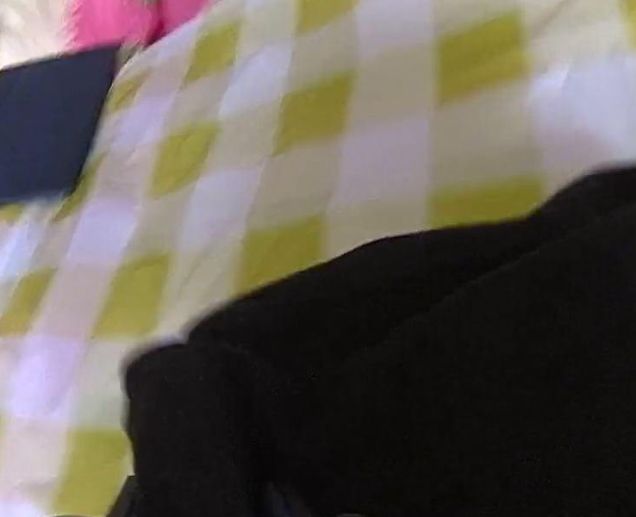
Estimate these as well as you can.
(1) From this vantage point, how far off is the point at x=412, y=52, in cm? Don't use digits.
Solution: thirty-four centimetres
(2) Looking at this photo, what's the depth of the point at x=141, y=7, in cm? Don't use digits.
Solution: sixty-three centimetres
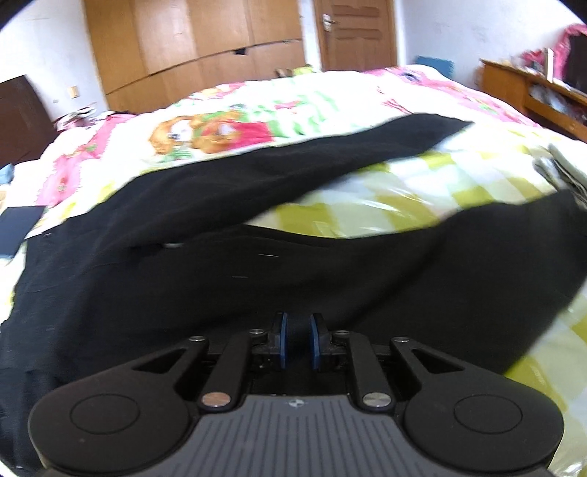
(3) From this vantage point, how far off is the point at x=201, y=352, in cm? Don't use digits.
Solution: eight centimetres
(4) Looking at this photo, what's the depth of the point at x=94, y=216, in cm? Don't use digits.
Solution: thirty-one centimetres
